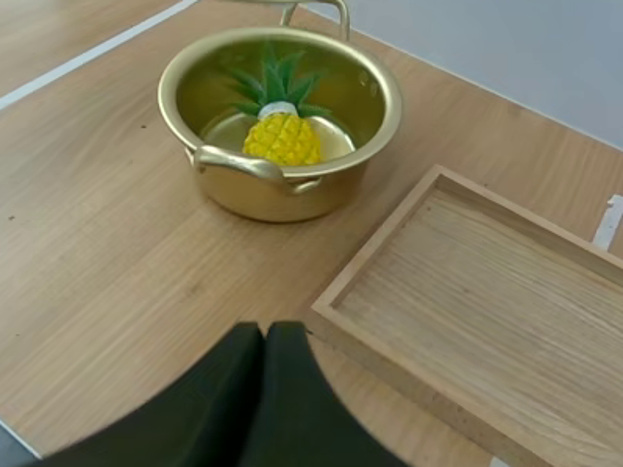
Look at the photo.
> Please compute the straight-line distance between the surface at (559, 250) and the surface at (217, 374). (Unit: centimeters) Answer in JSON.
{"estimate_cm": 36.9}
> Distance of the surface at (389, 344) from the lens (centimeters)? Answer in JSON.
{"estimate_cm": 36.1}
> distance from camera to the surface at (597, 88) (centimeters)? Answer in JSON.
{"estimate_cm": 48.5}
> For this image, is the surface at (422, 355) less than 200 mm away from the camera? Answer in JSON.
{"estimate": false}
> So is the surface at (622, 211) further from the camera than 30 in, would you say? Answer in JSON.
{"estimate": false}
